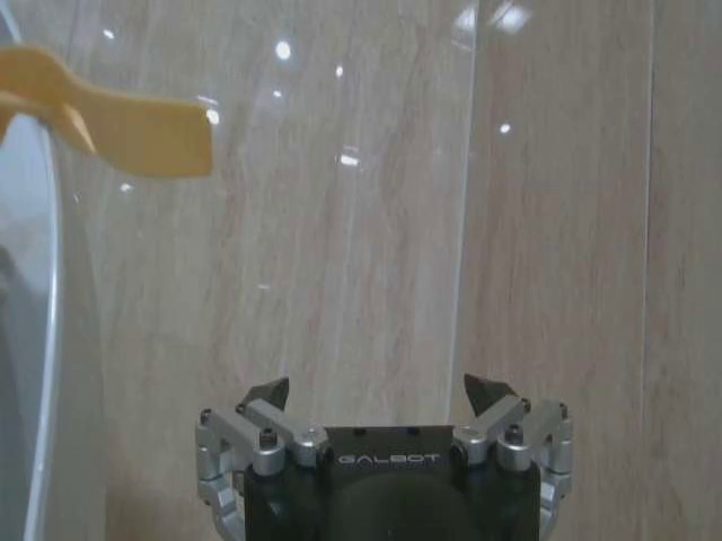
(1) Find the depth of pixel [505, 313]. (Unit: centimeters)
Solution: 46.0
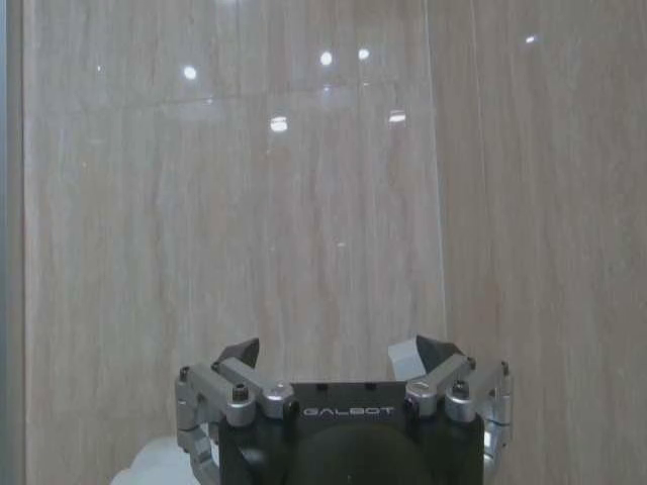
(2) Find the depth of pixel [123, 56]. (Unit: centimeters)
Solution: 84.1
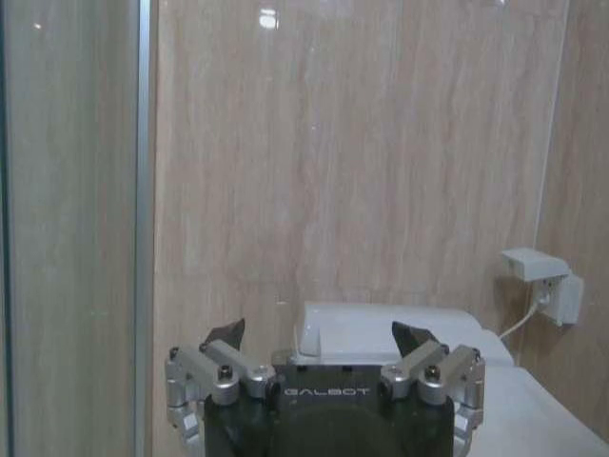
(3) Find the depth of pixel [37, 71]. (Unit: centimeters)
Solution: 66.0
